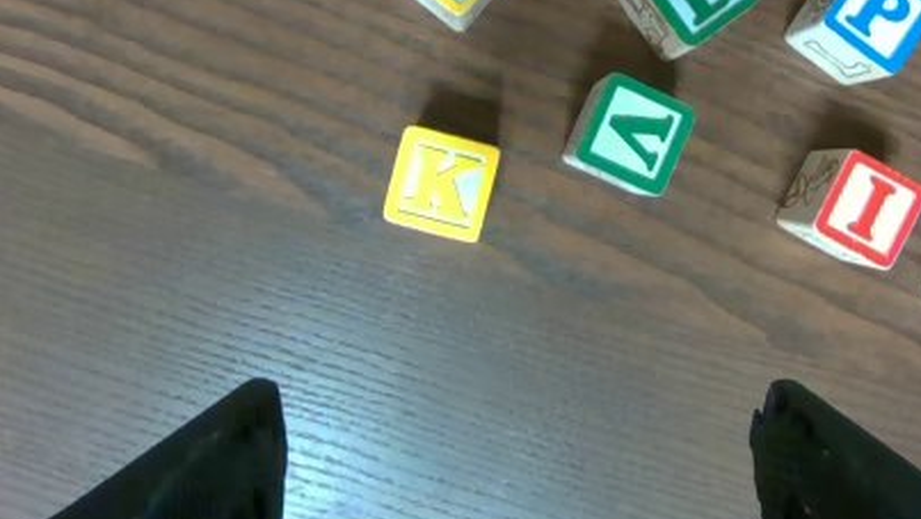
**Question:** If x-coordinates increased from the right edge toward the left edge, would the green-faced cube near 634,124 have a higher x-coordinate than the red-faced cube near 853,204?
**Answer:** yes

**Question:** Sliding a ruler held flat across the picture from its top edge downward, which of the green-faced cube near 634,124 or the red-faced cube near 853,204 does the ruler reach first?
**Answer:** the green-faced cube

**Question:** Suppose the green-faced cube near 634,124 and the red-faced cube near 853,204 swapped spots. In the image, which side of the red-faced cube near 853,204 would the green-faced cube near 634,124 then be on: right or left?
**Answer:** right

